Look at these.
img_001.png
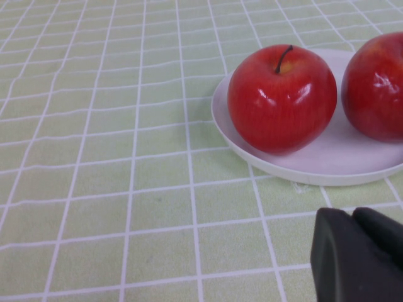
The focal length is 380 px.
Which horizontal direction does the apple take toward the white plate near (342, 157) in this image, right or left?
right
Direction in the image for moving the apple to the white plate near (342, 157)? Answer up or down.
down
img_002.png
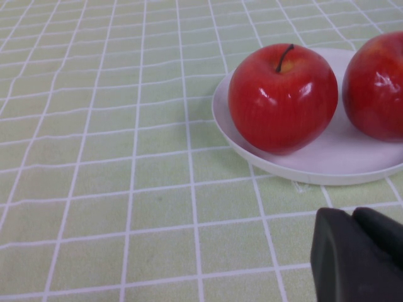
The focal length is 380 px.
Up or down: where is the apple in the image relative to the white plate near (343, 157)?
up
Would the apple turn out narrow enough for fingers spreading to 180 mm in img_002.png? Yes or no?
yes
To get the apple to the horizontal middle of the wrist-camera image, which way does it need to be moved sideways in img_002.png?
left
